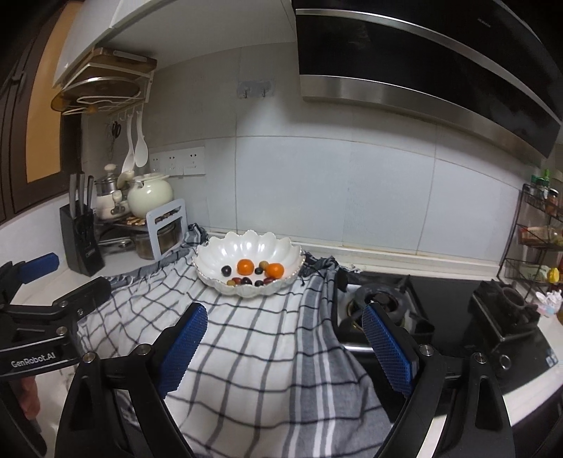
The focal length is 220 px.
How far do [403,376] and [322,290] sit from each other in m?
0.407

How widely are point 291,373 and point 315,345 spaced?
70 mm

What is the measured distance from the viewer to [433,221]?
559mm

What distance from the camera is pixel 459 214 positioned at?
1.729 feet

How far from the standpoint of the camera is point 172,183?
0.679m

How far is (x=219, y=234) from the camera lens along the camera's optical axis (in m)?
0.711

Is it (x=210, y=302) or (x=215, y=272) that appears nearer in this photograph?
(x=210, y=302)

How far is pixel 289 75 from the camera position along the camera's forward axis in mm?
475

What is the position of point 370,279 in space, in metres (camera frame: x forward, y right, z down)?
(0.480, 0.203, 0.087)

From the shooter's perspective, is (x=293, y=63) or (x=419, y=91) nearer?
(x=419, y=91)

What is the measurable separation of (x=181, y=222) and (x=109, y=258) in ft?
1.036

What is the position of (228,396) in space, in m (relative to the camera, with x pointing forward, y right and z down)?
(0.256, -0.084, 0.230)

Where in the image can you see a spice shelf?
(538, 240)

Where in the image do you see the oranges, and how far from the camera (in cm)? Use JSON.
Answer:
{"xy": [245, 267], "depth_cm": 54.5}

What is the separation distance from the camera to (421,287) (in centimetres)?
51.6

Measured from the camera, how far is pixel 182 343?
83 mm

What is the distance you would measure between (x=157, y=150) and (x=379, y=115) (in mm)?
739

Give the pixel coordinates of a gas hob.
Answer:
(384, 303)

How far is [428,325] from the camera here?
31.6 centimetres
